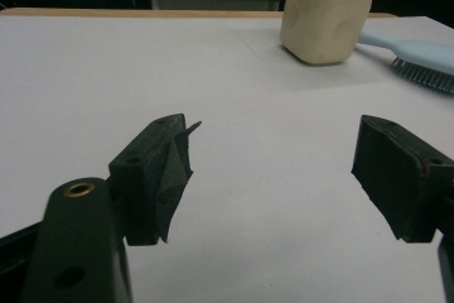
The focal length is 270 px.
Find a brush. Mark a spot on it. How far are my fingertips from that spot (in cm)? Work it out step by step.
Where the fingertips would meet: pixel (270, 139), depth ≈ 10.8 cm
Brush: pixel (444, 67), depth ≈ 32.2 cm
Forward = object depth - fingertip depth = 32.2 - 10.8 = 21.4 cm
Right of the fingertips ≈ 21.6 cm
Down from the fingertips ≈ -9.5 cm
Total distance = √(forward² + right² + down²) = √(21.4² + 21.6² + (-9.5)²) = 31.9 cm
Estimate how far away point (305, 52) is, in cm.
32.9
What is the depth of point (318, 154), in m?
0.222
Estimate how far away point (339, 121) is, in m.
0.263
